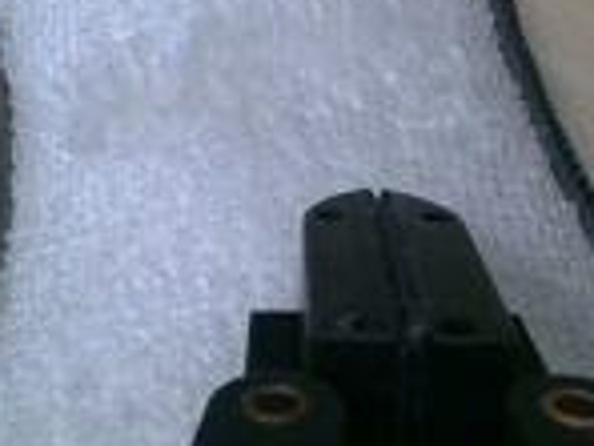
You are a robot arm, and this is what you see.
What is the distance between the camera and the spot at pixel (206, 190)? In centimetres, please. 13.4 cm
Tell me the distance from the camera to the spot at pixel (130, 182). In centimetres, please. 14.0 cm
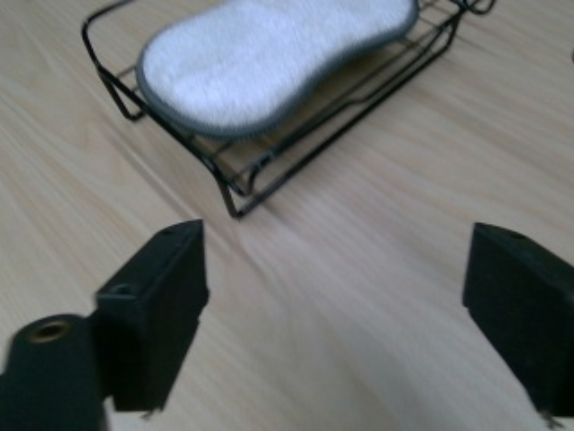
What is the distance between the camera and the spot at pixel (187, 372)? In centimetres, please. 17.2 cm
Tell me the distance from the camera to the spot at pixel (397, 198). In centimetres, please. 20.9 cm
